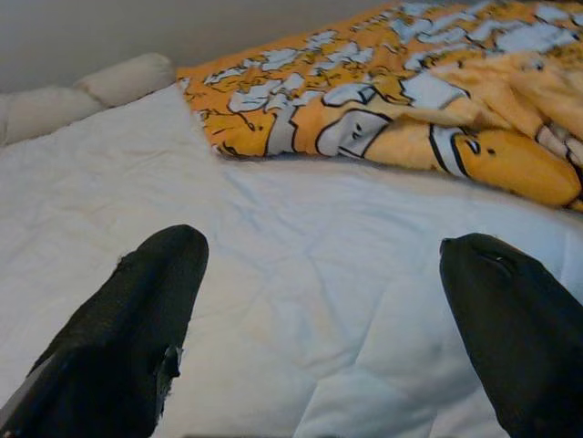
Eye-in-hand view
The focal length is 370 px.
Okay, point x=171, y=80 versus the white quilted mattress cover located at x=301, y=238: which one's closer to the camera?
The white quilted mattress cover located at x=301, y=238
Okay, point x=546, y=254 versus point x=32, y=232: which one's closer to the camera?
Point x=546, y=254
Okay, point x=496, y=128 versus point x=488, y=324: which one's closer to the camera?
Point x=488, y=324
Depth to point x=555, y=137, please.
About 39.4 cm
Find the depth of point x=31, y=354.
About 39.7 cm
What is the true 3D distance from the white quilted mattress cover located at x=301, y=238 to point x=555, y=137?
About 29.2 cm
